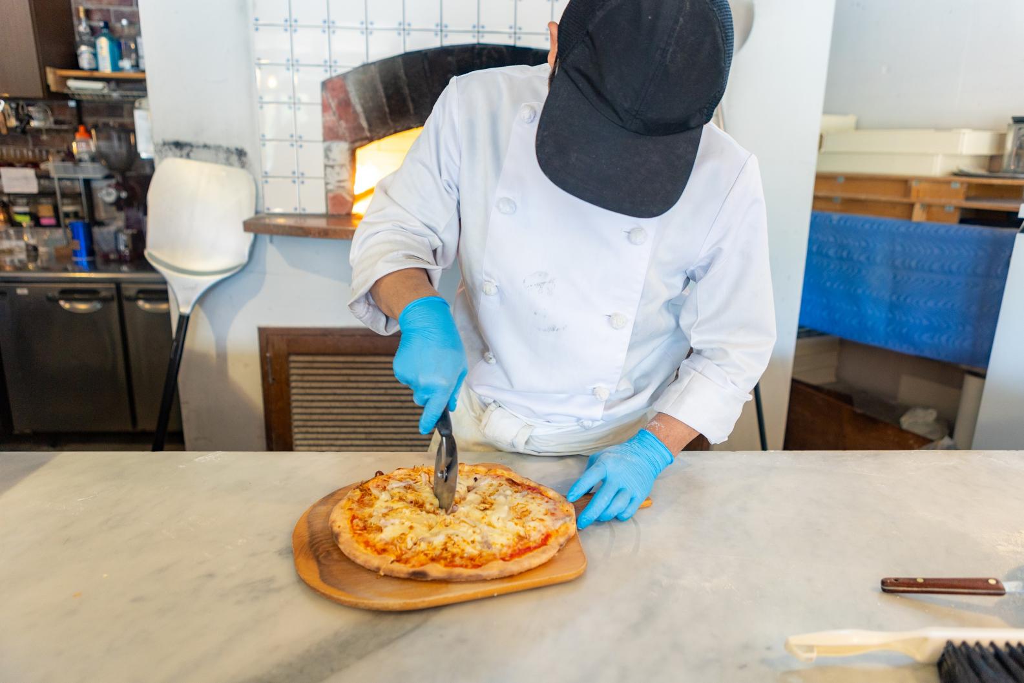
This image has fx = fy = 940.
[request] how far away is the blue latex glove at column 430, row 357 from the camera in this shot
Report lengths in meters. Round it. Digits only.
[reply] 1.2
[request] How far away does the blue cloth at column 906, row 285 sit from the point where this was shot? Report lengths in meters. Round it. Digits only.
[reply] 2.5
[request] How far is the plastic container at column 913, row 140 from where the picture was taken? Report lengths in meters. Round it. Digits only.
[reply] 2.6
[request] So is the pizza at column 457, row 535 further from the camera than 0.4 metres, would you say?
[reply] Yes.
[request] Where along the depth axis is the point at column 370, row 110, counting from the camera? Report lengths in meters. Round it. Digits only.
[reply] 2.2
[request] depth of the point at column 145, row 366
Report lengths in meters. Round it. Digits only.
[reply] 2.9
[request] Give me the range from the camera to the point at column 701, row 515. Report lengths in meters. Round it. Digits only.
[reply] 1.2
